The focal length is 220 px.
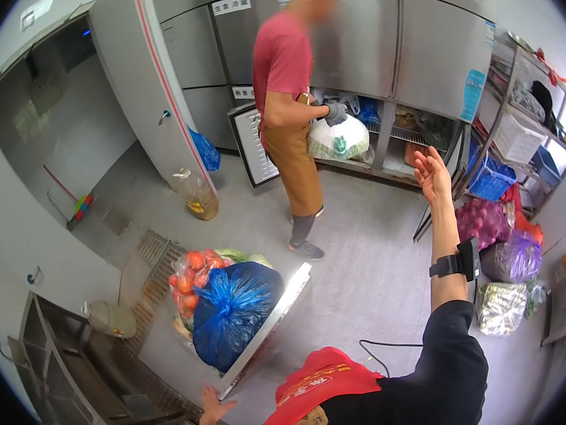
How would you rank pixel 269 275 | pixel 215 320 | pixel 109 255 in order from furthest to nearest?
pixel 109 255 > pixel 269 275 > pixel 215 320

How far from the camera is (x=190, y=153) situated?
150.5cm

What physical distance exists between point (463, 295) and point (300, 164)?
0.806 metres

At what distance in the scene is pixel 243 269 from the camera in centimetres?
79.2

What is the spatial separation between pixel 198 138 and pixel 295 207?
1053mm

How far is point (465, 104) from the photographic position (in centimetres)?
87.5

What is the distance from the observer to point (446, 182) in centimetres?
34.8

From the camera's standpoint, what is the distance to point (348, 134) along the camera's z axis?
0.907 meters

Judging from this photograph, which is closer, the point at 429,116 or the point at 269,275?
the point at 269,275

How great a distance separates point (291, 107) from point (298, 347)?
4.343 ft

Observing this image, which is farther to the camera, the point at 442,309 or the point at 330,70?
the point at 330,70

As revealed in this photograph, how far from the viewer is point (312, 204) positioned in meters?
1.124

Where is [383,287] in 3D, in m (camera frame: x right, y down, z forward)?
(0.719, 0.547, 1.378)

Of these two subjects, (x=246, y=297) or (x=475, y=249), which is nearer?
(x=475, y=249)

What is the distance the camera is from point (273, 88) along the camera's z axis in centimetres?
61.0

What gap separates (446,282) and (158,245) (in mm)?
2142

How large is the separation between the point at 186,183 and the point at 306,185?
1014mm

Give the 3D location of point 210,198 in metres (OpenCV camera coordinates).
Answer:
(-0.600, -0.108, 1.719)

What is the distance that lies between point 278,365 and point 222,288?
0.882 metres

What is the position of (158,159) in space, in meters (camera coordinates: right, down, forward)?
(-1.163, -0.483, 1.752)

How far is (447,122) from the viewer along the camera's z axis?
4.113 ft

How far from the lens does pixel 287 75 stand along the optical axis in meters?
0.577

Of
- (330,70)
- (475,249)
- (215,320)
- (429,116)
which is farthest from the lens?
(330,70)
